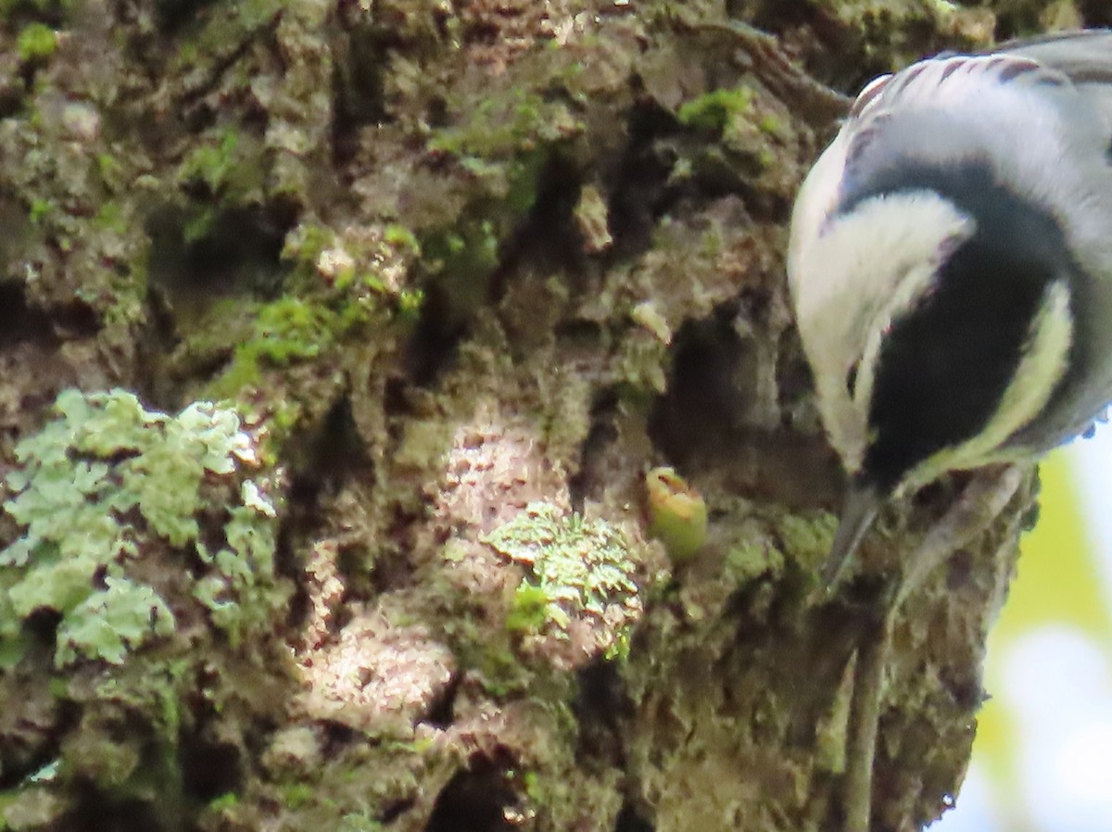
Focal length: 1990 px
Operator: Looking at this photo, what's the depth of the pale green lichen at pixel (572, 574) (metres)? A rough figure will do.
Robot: It's roughly 0.19 m from the lens.
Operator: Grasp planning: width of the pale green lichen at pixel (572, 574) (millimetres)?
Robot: My estimate is 15 mm.
